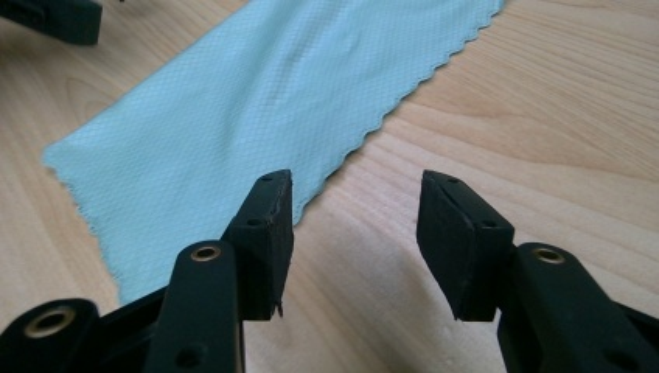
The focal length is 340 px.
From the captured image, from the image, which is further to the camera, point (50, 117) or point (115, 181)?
point (50, 117)

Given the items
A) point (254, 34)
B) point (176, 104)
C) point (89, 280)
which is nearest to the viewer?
point (89, 280)

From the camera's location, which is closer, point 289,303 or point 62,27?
point 289,303

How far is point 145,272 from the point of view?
12.7 cm

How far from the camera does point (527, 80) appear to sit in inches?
6.21

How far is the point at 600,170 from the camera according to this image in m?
0.129

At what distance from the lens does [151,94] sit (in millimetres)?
179

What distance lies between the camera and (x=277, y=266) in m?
0.075

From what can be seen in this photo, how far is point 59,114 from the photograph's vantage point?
0.181 meters

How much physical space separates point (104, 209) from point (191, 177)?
3.9 centimetres

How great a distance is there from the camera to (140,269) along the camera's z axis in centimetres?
12.8

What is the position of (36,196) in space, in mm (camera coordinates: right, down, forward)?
(-133, 5, 153)

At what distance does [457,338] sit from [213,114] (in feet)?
0.466

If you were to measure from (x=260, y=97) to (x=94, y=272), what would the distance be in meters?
0.104

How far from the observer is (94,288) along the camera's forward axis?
126 millimetres

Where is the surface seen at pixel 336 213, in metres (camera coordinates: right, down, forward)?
(0.003, 0.011, 0.131)

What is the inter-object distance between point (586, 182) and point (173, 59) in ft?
0.675
